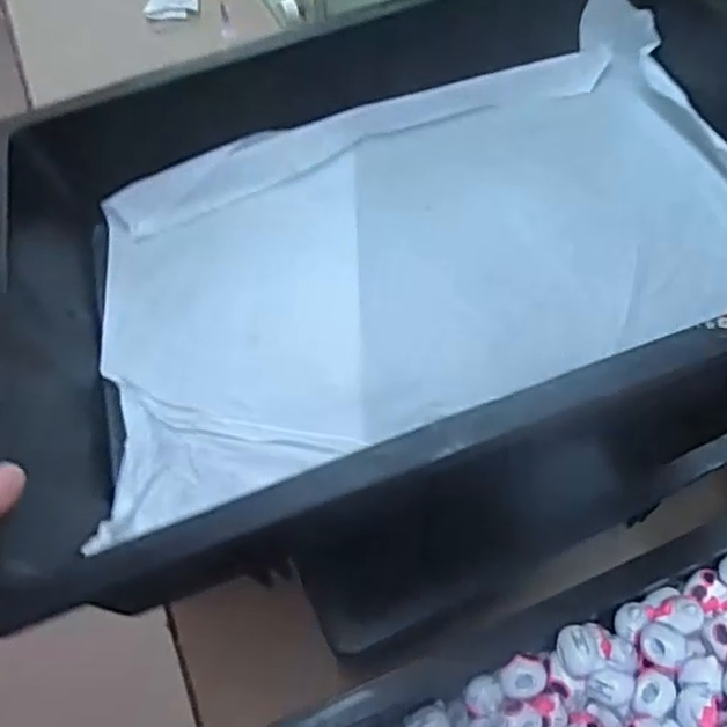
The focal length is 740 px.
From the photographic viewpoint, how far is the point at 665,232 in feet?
1.418

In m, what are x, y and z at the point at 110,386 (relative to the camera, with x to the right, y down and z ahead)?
(-0.144, 0.010, 0.460)

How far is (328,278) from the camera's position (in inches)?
18.62

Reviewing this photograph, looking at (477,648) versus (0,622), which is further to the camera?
(477,648)

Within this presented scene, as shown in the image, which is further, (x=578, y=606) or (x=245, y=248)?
(x=245, y=248)

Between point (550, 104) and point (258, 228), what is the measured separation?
0.717 ft

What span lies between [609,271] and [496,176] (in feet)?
0.361

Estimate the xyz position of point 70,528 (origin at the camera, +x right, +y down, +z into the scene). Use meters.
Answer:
(-0.136, 0.076, 0.385)

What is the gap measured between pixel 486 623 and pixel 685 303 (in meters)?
0.221

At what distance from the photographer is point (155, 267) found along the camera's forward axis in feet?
1.666

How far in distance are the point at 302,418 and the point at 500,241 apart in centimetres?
16.6

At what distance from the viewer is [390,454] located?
310mm

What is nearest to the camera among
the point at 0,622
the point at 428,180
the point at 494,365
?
the point at 0,622

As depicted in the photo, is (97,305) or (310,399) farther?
(97,305)

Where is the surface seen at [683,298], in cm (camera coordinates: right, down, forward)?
(18.6, -3.9, 40.7)

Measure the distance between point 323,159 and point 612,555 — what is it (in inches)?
12.72

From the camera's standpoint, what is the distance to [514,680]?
1.331 ft

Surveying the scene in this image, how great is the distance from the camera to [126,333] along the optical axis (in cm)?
48.0

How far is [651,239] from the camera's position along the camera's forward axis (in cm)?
43.2

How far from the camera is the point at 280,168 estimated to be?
0.512m

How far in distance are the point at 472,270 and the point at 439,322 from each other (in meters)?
0.043

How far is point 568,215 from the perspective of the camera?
18.04 inches

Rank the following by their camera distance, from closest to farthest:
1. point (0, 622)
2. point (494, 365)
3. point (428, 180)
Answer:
1. point (0, 622)
2. point (494, 365)
3. point (428, 180)
